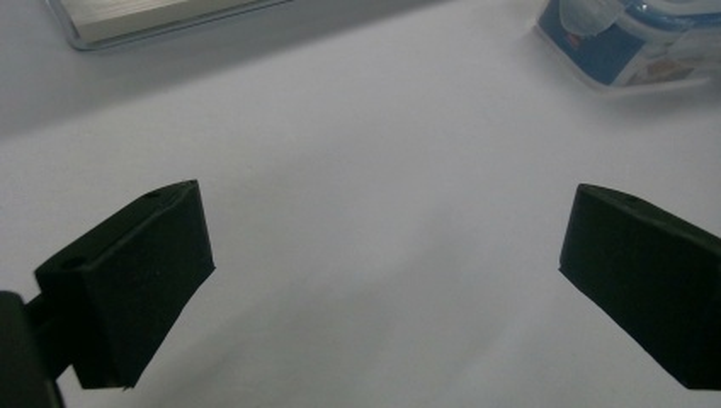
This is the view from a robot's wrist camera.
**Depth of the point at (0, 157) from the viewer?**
Around 14.7cm

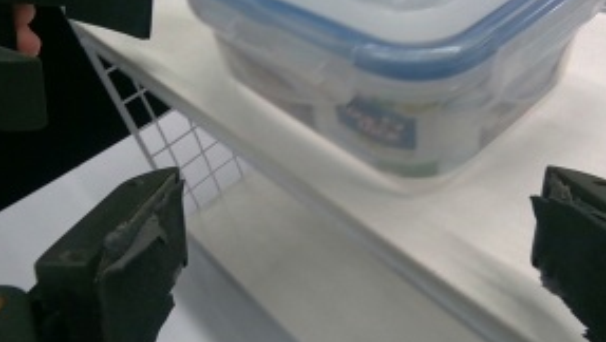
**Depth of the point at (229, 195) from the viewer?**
Around 41.5cm

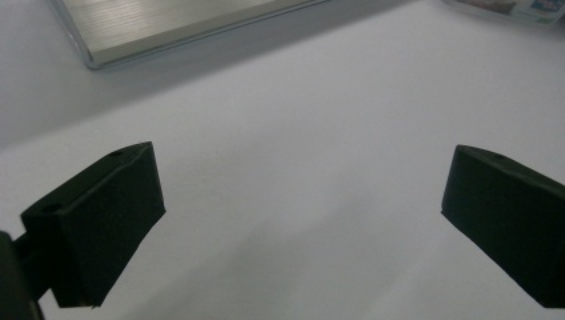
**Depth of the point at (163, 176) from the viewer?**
Around 15.5cm

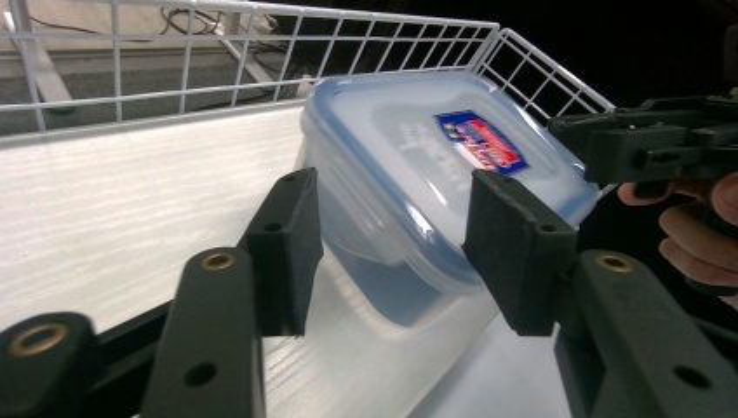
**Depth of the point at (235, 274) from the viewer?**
Around 7.2cm

